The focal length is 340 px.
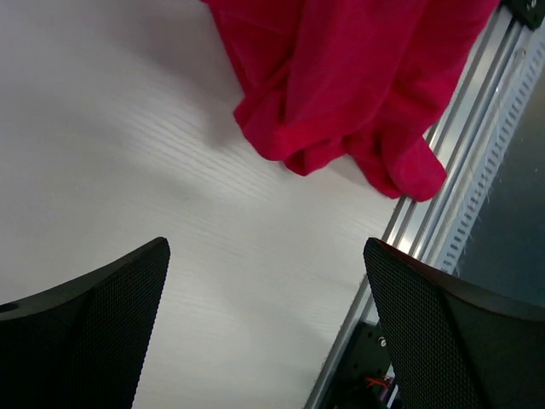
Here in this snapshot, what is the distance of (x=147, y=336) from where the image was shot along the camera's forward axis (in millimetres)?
121

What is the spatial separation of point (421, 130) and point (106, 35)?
241 mm

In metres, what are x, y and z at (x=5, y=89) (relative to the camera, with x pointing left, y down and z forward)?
(0.176, -0.077, 0.218)

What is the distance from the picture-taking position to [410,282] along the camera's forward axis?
10.2 cm

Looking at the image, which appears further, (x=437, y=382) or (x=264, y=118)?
(x=264, y=118)

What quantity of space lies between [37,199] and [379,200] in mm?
312

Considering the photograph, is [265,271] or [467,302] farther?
[265,271]

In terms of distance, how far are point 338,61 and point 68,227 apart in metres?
0.221

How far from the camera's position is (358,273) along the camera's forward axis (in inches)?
14.62

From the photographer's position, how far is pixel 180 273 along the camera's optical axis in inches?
11.37

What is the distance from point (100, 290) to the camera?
0.089 meters

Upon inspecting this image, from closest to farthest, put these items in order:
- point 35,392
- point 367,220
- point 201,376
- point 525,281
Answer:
1. point 35,392
2. point 201,376
3. point 367,220
4. point 525,281

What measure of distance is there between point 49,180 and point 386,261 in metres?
0.235

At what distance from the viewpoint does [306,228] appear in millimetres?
333

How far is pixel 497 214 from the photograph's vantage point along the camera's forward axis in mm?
455

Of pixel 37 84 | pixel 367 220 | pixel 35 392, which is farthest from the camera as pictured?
pixel 367 220

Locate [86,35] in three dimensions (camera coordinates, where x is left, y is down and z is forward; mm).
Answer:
(130, -119, 230)

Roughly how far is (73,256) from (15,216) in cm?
4.7

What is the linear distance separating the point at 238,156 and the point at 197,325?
6.17 inches

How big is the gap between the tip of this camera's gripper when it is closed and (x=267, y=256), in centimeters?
17.4

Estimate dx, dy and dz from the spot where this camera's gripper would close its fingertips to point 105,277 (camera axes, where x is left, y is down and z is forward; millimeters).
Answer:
(46, 3, -51)

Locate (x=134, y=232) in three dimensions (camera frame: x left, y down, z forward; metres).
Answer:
(0.111, 0.021, 0.267)

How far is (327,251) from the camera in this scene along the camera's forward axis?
1.144 feet

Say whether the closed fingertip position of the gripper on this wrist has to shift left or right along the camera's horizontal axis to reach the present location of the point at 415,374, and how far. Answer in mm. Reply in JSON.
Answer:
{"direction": "right", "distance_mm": 45}

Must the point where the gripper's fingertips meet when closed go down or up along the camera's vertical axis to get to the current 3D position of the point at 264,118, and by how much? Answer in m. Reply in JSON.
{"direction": "up", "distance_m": 0.072}

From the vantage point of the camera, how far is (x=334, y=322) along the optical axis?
0.370 meters

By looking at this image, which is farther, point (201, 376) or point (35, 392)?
point (201, 376)
